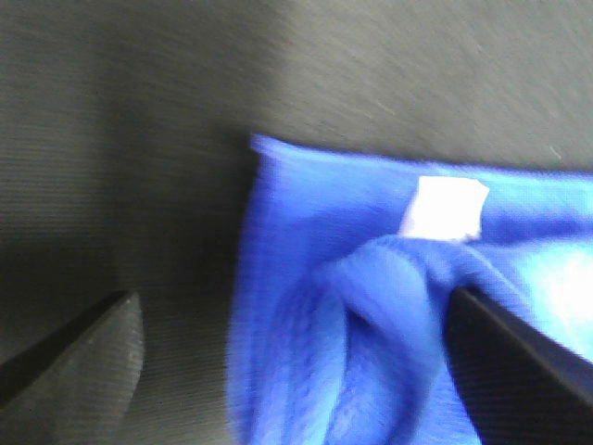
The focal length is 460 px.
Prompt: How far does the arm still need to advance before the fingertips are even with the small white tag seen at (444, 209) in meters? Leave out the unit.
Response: 0.041

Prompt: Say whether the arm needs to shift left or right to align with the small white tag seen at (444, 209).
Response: right

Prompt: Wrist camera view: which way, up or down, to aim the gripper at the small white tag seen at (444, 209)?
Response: up

